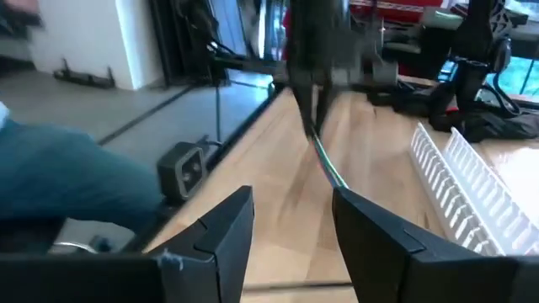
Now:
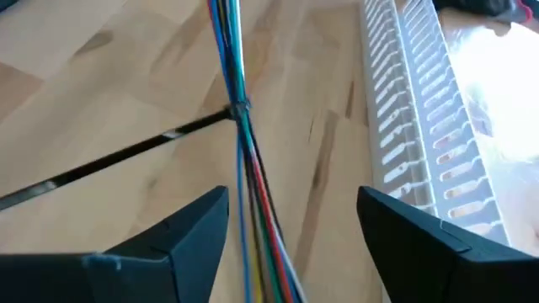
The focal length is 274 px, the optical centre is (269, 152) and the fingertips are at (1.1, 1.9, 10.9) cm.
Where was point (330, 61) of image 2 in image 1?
[401, 199]
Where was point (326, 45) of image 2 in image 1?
[395, 187]
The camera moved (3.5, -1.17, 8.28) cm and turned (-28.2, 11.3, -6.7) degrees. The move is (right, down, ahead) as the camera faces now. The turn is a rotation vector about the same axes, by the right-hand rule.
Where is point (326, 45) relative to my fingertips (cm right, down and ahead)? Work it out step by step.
Match in image 1: (395, 187)
Lens distortion: small
With the camera's turn undone = (395, 187) rotated by (28.2, -11.3, 6.7) degrees = (341, 61)
Disparity in y = 61 - 45 = 16 px
Pixels from centre = 61 - 152 = -91 px
Depth = (focal length × move down - pixels from centre × move ahead) / disparity = (274 × (-1.17) - (-91) × 8.28) / 16 = (-320.58 - (-753.48)) / 16 = 432.9 / 16 = 27.1 cm
Right of the camera = (x - centre x) × depth / focal length = (326 - 269) × 27.1 / 274 = 5.6 cm
Down from the camera = (y - centre y) × depth / focal length = (45 - 152) × 27.1 / 274 = -10.6 cm
Offset = (right, down, depth) - fingertips = (5.6, -10.6, 27.1) - (1.1, 1.9, 10.9) = (4.5, -12.5, 16.2) cm
Between the fingers? no
